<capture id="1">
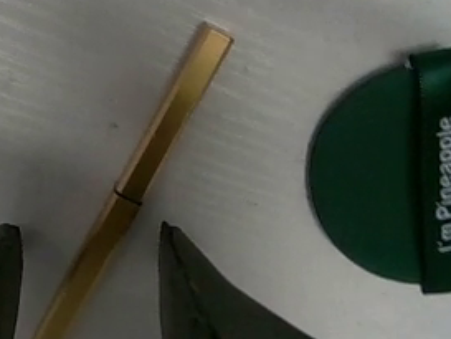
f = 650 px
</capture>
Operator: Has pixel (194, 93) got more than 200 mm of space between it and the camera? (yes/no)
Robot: No
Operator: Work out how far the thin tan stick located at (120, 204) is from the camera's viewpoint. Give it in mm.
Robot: Around 140 mm
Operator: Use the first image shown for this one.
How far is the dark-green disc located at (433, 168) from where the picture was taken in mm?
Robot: Around 138 mm
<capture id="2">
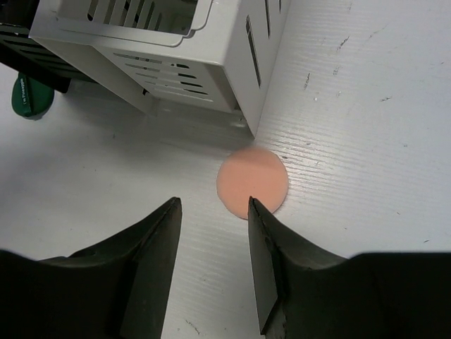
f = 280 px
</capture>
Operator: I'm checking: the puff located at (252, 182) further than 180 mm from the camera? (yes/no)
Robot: Yes
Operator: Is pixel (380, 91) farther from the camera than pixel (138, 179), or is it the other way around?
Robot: Pixel (138, 179)
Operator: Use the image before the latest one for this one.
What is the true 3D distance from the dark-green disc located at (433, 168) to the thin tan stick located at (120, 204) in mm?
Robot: Around 65 mm
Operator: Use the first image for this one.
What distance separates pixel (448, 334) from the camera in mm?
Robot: Around 168 mm
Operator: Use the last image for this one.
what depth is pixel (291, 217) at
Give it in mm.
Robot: Around 226 mm
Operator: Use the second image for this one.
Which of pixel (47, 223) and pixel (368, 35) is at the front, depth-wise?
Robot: Pixel (368, 35)
